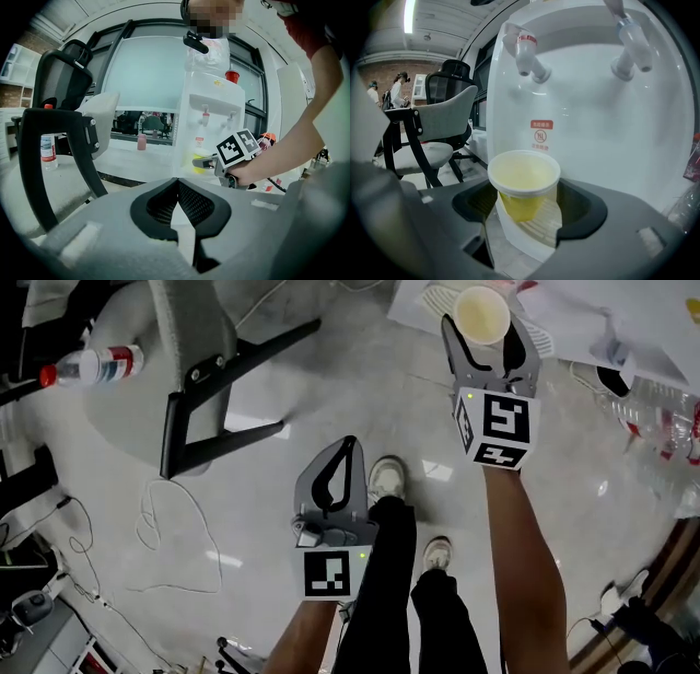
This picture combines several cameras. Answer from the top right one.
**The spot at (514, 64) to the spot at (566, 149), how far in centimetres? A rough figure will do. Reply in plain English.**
About 17 centimeters, straight-line.

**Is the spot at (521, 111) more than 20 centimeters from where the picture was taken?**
no

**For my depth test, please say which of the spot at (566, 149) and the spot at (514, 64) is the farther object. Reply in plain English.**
The spot at (514, 64) sits farther back.

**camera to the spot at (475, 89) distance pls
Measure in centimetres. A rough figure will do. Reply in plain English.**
I'd estimate 36 centimeters.

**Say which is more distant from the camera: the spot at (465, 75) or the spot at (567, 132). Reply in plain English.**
Farther: the spot at (465, 75)

